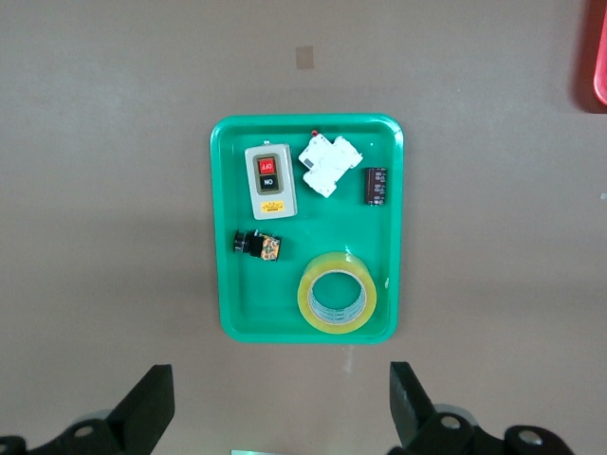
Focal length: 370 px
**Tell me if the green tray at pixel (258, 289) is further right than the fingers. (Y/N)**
N

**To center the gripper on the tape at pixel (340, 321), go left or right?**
right

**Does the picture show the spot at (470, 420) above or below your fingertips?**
below

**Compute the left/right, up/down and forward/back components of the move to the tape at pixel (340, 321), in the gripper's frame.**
right 2 inches, then down 4 inches, then forward 14 inches

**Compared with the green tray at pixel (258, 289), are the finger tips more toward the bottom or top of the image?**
bottom

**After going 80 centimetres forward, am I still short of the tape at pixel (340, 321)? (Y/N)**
N

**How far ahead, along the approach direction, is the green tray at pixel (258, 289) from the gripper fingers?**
16 inches

